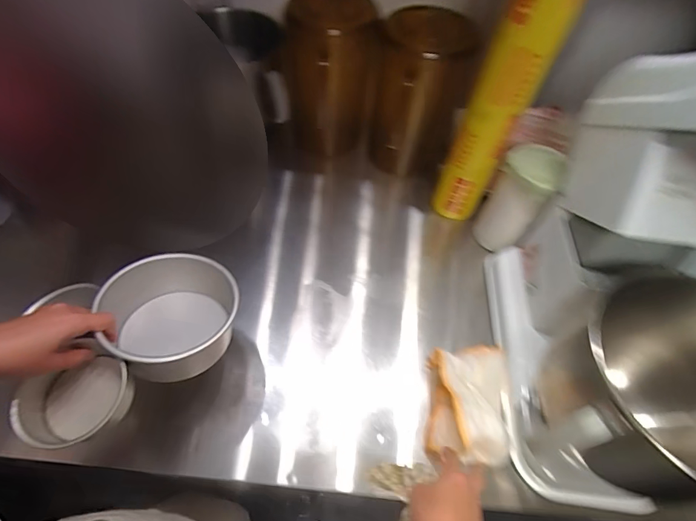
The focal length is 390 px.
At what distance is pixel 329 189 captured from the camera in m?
0.862

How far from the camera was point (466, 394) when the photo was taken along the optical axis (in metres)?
0.552

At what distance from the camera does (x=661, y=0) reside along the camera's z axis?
655 millimetres

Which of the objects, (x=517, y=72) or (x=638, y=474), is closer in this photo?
(x=638, y=474)

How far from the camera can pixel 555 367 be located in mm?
517

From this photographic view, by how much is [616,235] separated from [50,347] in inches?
25.63

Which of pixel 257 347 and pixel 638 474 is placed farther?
pixel 257 347

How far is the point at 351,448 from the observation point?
560 mm

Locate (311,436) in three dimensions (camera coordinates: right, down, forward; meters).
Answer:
(-0.053, 0.256, 0.564)

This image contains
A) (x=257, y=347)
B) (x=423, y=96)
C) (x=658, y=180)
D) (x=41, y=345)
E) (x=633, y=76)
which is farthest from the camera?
(x=423, y=96)

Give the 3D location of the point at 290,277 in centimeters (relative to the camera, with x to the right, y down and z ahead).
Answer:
(-10.6, 3.0, 70.4)

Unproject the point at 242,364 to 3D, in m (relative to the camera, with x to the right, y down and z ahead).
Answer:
(-0.169, 0.167, 0.617)

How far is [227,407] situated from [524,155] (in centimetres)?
62.2

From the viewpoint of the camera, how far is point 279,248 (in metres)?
0.738

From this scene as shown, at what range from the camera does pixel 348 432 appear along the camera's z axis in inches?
22.55

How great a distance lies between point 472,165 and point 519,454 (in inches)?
18.41

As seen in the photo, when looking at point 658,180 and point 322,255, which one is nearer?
point 658,180

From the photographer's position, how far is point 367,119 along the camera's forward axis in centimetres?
78.7

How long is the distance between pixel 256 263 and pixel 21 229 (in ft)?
1.729

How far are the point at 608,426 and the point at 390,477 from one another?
239mm

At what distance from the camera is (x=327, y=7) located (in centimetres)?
67.6

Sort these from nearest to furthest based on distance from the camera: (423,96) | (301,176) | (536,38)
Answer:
(536,38) < (423,96) < (301,176)

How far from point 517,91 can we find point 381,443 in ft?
1.785
